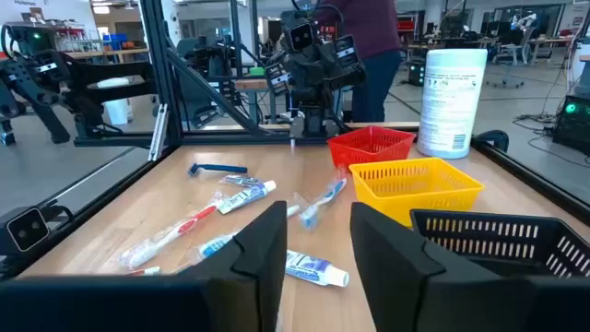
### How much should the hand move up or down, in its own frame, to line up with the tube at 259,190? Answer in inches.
6.1 inches down

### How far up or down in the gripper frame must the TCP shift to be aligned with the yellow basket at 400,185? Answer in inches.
5.5 inches down

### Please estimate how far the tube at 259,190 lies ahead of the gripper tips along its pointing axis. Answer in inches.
Roughly 13.8 inches

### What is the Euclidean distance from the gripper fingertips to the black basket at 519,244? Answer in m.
Roughly 0.337 metres

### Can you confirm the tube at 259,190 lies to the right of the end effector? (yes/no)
No

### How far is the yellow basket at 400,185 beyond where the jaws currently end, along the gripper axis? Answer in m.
Roughly 0.333 metres

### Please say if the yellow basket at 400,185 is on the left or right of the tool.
Right

